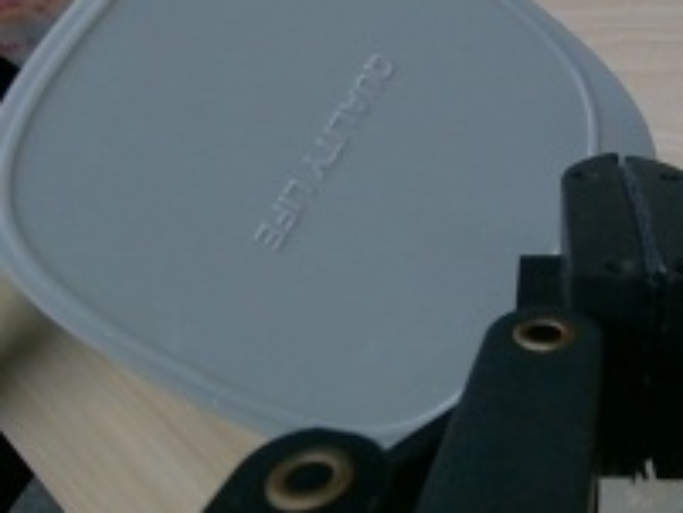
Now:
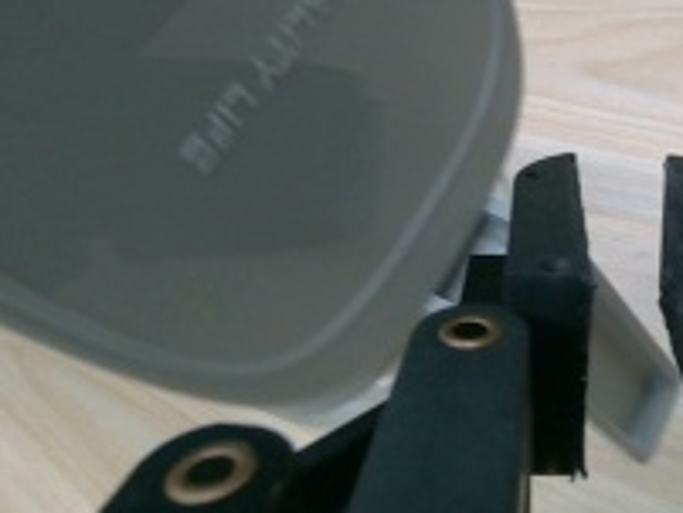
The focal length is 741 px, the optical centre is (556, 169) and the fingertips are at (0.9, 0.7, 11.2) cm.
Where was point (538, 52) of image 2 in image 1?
[662, 88]
